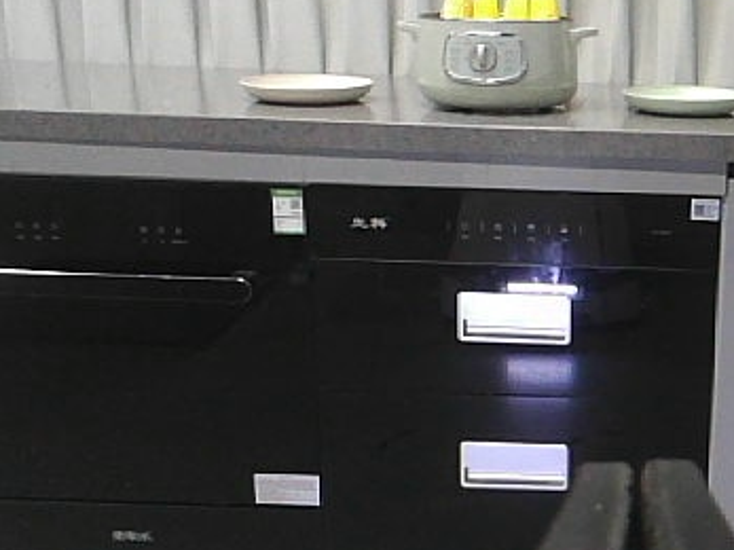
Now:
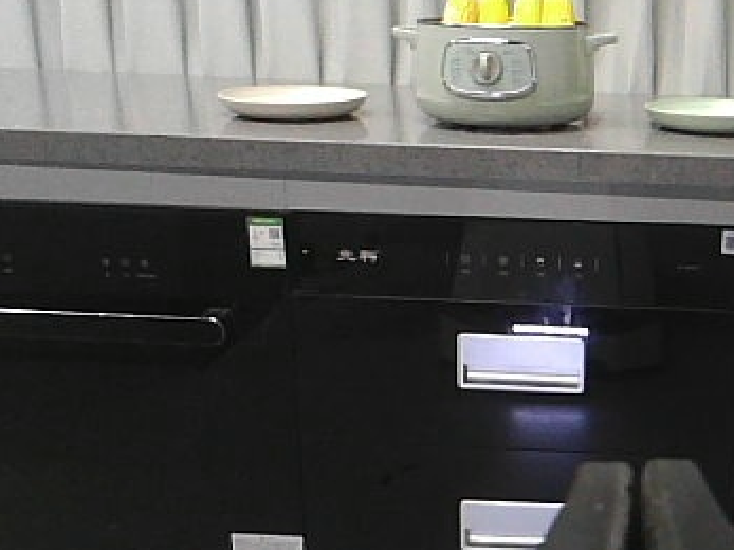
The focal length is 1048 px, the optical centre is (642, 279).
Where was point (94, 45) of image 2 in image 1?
[113, 39]
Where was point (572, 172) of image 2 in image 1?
[558, 148]
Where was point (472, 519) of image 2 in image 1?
[471, 458]
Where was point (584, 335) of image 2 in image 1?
[571, 292]
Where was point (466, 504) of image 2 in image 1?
[465, 445]
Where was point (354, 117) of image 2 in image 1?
[360, 102]
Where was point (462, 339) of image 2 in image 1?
[461, 297]
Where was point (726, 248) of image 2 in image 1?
[694, 215]
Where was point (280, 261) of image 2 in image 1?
[299, 228]
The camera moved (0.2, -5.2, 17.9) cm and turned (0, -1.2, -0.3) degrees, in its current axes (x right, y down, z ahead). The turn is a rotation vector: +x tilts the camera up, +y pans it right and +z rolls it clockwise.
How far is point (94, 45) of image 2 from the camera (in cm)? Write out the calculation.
Same point in image 1: (113, 39)
Lens distortion: small
Corrected for the turn = (113, 39) rotated by (0, 1.2, 0.3) degrees = (142, 39)
Parallax in x = 142 - 94 = 48 px
Pixels from centre = 142 - 642 = -500 px
Depth = (focal length · move right - pixels from centre · move ahead) / parallax = (1048 · 0.2 - (-500) · 17.9) / 48 = (209.6 - (-8950)) / 48 = 9159.6 / 48 = 190.8 cm
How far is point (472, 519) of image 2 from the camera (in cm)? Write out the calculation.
Same point in image 1: (471, 458)
Lens distortion: small
Corrected for the turn = (471, 458) rotated by (0, 1.2, 0.3) degrees = (493, 457)
Parallax in y = 457 - 519 = -62 px
Pixels from centre = 457 - 279 = 178 px
Depth = (focal length · move down - pixels from centre · move ahead) / parallax = (1048 · (-5.2) - 178 · 17.9) / (-62) = (-5449.6 - 3186.2) / (-62) = -8635.8 / (-62) = 139.3 cm
